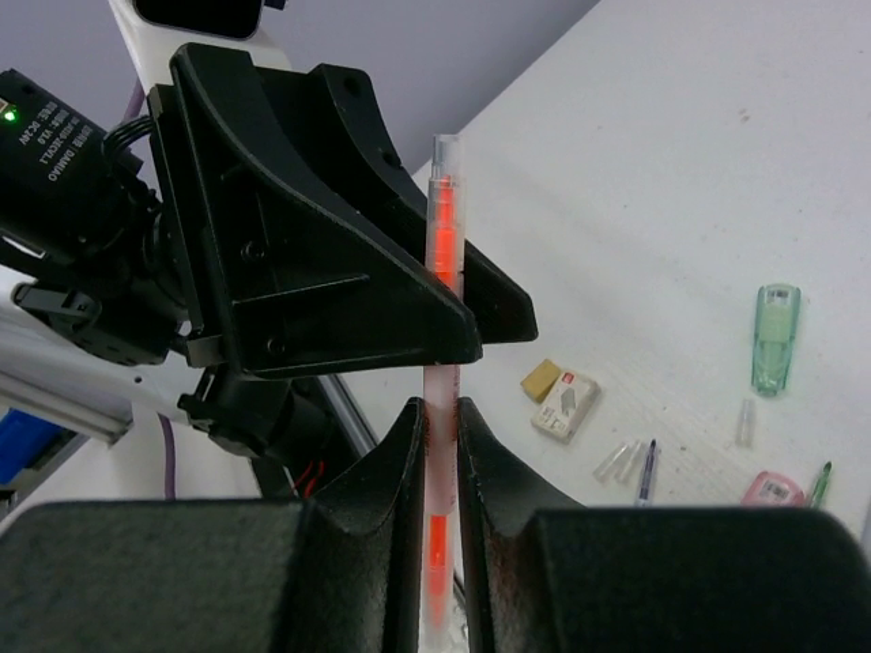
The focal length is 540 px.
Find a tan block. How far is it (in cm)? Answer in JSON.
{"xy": [543, 380], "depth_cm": 44.3}
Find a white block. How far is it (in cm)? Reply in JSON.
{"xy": [570, 406], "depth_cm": 41.6}
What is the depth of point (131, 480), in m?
0.66
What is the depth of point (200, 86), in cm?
14.5
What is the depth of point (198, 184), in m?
0.16
